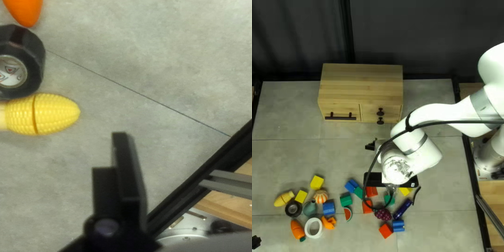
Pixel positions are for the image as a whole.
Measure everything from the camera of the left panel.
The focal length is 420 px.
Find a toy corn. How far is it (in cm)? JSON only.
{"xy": [36, 114], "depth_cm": 36.2}
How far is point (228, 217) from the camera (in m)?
0.494
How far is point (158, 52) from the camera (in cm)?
35.3
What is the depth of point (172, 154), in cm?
43.7
